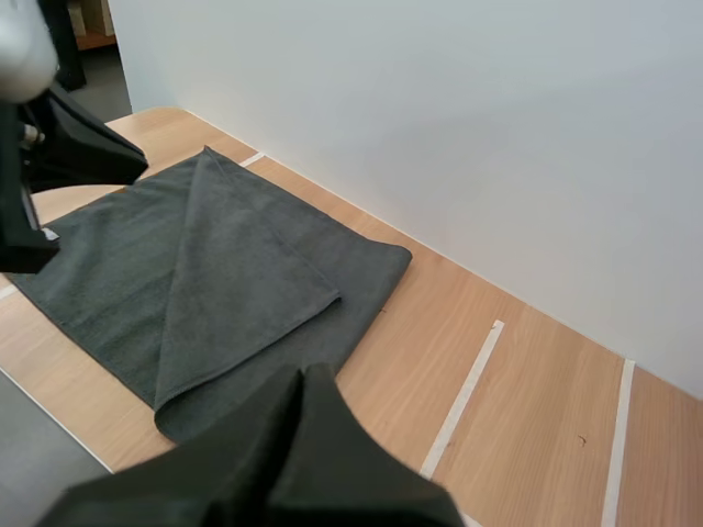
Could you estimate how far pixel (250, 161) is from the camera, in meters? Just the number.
0.674
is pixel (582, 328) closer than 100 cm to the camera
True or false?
True
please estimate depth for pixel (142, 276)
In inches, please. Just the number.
18.8
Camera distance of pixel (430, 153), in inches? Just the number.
21.0
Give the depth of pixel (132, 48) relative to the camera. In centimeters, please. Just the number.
73.2
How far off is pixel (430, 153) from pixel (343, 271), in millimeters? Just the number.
185
